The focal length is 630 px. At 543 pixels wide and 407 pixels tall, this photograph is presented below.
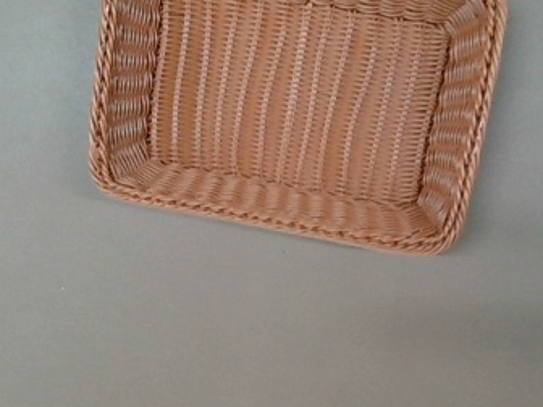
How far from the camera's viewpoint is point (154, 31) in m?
0.62

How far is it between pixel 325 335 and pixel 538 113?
30.1 cm

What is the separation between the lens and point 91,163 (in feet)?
1.91

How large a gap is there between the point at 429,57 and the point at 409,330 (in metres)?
0.27

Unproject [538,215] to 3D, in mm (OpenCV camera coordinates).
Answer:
(263, 12, 604)

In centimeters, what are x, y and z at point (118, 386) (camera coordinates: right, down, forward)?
(-16.3, 19.7, 66.3)

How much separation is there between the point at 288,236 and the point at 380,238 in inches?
4.12

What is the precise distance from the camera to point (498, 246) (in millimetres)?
610

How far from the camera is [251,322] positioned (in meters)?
0.64

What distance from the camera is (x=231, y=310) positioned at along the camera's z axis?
643mm

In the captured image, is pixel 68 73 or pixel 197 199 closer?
pixel 197 199

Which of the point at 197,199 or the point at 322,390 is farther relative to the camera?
the point at 322,390

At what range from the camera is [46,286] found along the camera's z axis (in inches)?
26.01

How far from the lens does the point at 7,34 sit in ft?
2.10

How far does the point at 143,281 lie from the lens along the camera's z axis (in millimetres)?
650

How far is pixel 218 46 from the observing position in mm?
616

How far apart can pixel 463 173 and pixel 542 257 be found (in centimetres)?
14.2

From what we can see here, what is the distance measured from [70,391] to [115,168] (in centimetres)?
25.8

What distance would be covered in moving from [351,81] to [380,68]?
0.098 feet

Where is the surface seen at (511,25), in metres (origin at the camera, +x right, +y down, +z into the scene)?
(0.225, -0.166, 0.591)
